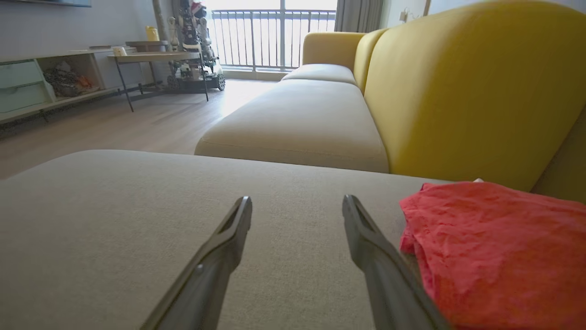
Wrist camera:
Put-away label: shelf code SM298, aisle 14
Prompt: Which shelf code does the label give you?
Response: The label gives shelf code SM298.

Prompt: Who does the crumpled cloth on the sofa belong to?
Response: I can't tell from the picture who owns the cloth.

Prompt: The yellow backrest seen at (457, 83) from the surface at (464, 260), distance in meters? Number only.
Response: 0.41

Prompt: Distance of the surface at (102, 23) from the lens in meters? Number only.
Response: 2.25

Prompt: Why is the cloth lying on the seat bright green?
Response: It isn't green; it's red.

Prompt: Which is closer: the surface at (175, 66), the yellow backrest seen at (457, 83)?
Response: yellow backrest seen at (457, 83)

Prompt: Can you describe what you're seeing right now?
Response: I see my two gripper fingers over the grey seat of a long sofa with a yellow back, with a red cloth on the right and a living room with a small table and a railed window or balcony beyond.

